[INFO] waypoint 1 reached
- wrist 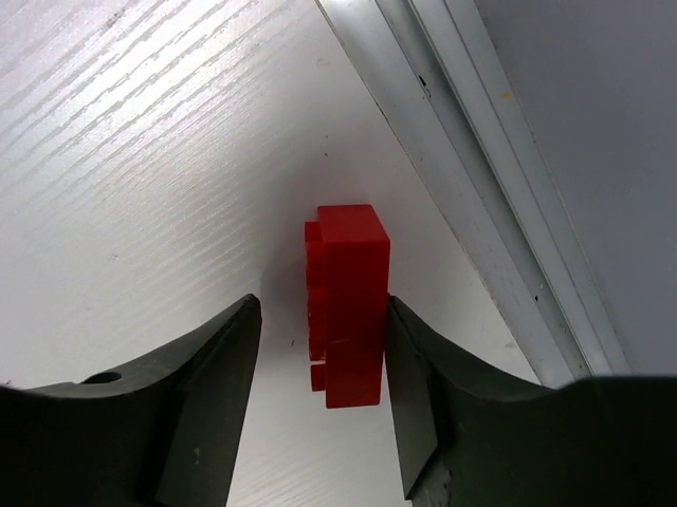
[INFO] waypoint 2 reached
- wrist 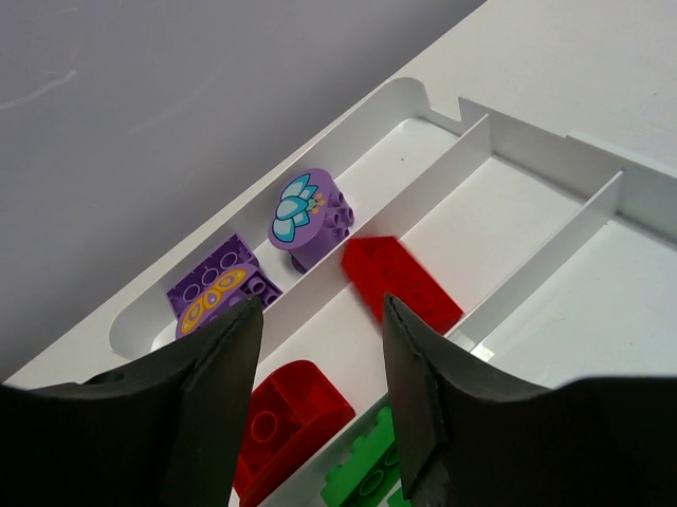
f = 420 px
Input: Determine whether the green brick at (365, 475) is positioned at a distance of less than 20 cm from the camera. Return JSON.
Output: {"result": true}
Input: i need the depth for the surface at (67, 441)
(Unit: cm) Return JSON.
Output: {"result_cm": 4.8}
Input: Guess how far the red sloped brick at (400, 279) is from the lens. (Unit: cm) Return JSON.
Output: {"result_cm": 20.7}
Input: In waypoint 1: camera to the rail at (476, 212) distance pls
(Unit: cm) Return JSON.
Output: {"result_cm": 15.8}
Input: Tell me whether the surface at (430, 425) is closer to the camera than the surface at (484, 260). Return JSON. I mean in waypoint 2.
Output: {"result": true}
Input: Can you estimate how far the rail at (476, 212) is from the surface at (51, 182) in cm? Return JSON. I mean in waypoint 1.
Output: {"result_cm": 14.6}
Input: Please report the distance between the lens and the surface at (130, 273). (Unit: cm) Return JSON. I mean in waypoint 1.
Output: {"result_cm": 14.7}
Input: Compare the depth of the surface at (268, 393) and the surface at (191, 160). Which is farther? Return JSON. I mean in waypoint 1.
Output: {"result": "surface at (268, 393)"}
